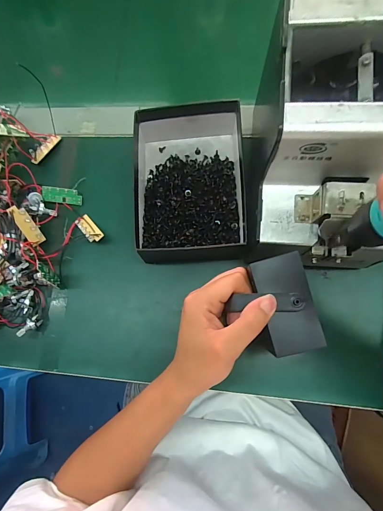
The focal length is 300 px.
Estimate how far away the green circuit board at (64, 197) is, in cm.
36.7
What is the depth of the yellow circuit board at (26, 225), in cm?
34.3
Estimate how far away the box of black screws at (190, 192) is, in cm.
33.4
